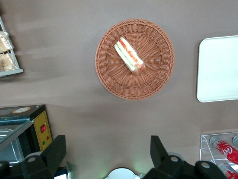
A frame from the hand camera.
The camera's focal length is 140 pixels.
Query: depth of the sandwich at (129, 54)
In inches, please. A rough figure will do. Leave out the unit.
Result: 19
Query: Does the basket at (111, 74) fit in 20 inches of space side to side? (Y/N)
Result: Y
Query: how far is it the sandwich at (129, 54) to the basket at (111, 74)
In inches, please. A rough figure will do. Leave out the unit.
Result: 5
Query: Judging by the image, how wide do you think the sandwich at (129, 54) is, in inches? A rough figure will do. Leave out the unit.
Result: 2
